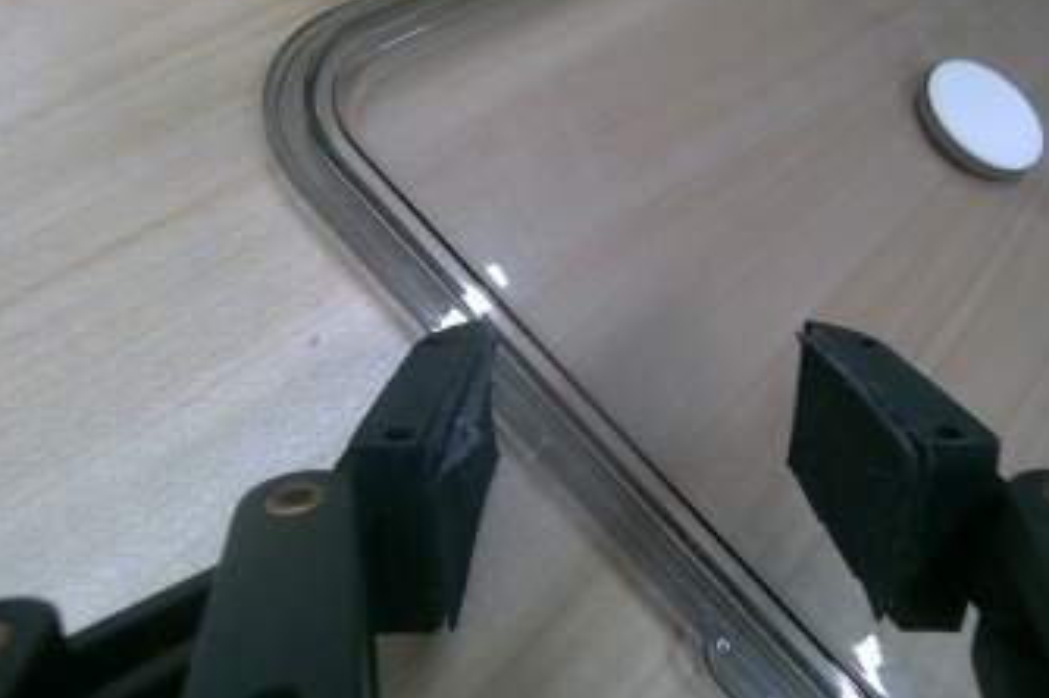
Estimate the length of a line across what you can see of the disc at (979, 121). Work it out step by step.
Physical size: about 3.7 cm
Edges: (928, 70), (1028, 170)
Size in pixels = sqrt((1028 - 928)^2 + (170 - 70)^2) = 141 px
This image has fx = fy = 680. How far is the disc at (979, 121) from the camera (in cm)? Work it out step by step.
Distance from the camera = focal length * physical size / size in pixels = 680 * 3.7 / 141 = 17.8 cm
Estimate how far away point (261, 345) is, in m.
0.108
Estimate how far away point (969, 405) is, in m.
0.147
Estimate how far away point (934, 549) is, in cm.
6.9
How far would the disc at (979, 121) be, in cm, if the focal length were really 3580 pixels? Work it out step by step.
Distance from the camera = focal length * physical size / size in pixels = 3580 * 3.7 / 141 = 93.9 cm
